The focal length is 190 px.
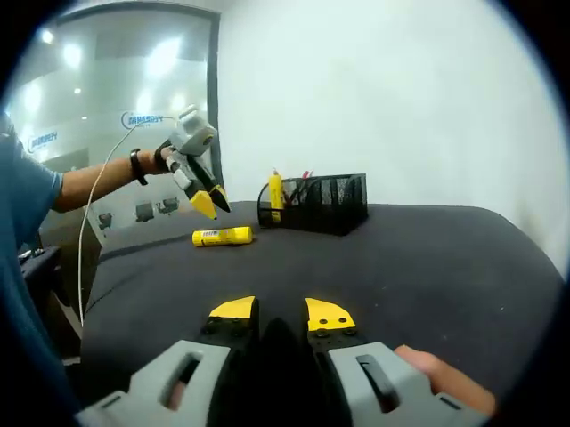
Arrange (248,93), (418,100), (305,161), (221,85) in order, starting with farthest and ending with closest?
(221,85) → (248,93) → (305,161) → (418,100)

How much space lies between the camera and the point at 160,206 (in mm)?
836

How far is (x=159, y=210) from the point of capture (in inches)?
32.78

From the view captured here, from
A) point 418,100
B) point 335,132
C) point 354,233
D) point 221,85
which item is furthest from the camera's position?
point 221,85

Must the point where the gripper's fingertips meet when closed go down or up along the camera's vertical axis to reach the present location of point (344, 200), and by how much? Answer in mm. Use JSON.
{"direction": "up", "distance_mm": 77}

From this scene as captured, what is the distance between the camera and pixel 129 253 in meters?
0.303

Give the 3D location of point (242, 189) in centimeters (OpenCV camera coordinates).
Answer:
(-21.3, -12.0, 96.9)

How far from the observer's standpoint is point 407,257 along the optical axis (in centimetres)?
19.5

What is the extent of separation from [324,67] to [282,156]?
40.3 cm

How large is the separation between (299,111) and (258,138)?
0.816ft

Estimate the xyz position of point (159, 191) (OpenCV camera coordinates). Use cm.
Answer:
(-64.3, -11.0, 82.7)

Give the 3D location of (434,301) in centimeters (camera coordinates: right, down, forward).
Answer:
(13.0, 7.6, 10.9)

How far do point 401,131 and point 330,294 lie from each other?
1.669 feet

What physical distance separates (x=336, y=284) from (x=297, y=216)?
0.219 metres

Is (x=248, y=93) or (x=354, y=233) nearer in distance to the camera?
(x=354, y=233)

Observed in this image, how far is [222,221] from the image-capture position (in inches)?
20.85

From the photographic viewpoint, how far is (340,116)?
21.51 inches

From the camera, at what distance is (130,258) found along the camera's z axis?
0.274 m

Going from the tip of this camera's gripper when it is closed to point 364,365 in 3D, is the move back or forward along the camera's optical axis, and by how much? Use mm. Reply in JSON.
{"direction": "back", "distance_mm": 79}

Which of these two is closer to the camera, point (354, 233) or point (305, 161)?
point (354, 233)

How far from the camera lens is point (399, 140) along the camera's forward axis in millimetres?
443

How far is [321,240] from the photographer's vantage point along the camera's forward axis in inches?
11.88

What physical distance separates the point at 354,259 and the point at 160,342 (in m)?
0.228

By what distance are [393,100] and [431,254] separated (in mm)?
470

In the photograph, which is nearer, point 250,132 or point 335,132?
point 335,132

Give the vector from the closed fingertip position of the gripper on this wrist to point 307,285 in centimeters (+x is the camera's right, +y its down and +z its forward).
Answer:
(1.4, 1.9, 5.3)

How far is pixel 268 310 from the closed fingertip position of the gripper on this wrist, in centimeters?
4.3
